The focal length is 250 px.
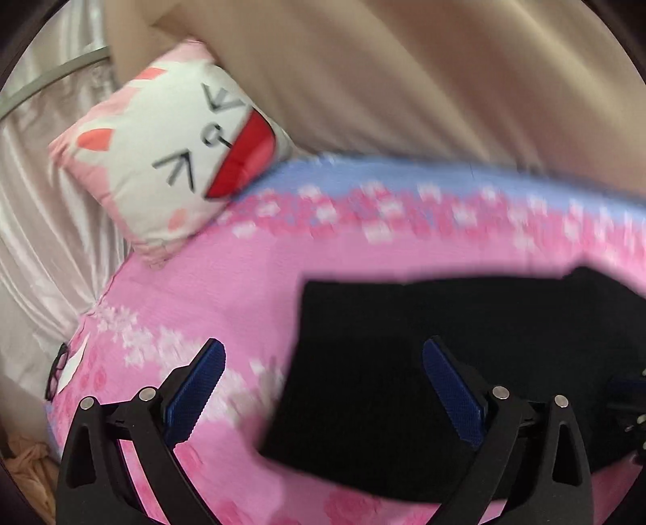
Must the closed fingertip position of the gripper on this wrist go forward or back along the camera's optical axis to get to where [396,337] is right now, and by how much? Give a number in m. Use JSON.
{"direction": "forward", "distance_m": 0.041}

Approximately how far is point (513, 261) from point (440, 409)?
190 mm

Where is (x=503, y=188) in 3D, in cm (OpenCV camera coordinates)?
(29.3, -13.5, 31.7)

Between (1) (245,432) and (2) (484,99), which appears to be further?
(2) (484,99)

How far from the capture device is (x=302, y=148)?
0.47 m

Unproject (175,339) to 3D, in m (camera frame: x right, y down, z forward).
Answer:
(-0.166, 0.077, 0.236)

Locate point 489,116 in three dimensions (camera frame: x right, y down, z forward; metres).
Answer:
(0.250, -0.234, 0.265)

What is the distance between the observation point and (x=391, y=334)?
6.84 inches

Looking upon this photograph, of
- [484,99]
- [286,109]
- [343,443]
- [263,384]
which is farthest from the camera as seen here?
[286,109]

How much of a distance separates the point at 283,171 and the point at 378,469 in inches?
19.55

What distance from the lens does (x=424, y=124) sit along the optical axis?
32.7 centimetres

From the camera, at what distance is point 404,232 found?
0.29m

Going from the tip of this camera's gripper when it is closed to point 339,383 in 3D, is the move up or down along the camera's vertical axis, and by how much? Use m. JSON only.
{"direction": "down", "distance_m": 0.044}

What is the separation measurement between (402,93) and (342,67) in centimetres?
9.8

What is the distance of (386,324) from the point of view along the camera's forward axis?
17.8 centimetres

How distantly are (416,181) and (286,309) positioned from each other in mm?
286

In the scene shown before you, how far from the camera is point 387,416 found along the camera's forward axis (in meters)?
0.14

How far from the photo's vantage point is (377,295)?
194 mm

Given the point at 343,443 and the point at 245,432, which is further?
the point at 245,432

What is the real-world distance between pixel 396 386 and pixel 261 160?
1.366 ft

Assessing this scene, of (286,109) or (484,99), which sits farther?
(286,109)

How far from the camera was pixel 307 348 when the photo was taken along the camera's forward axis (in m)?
0.18

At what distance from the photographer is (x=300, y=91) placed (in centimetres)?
34.0

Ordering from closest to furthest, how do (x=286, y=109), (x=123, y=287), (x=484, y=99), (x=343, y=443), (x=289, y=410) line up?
1. (x=343, y=443)
2. (x=289, y=410)
3. (x=484, y=99)
4. (x=123, y=287)
5. (x=286, y=109)

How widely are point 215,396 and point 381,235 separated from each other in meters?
0.25

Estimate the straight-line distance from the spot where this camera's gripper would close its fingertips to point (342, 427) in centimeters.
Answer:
7.2

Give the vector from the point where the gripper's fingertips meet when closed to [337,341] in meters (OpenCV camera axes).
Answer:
(0.010, 0.017, 0.050)
